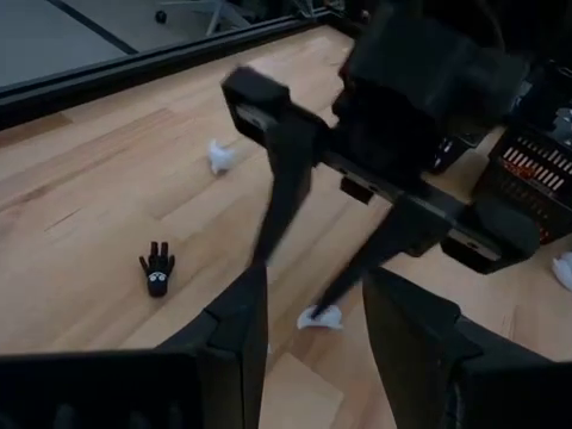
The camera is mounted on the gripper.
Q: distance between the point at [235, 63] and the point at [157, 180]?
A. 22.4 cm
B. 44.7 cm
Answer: A. 22.4 cm
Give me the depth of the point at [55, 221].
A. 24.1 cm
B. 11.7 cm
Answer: A. 24.1 cm
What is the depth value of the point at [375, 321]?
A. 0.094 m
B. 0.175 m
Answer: A. 0.094 m
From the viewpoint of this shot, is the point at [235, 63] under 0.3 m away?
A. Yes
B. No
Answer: B. No
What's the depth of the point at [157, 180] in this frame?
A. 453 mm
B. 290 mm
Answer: B. 290 mm
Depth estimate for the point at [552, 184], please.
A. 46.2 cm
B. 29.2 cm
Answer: A. 46.2 cm
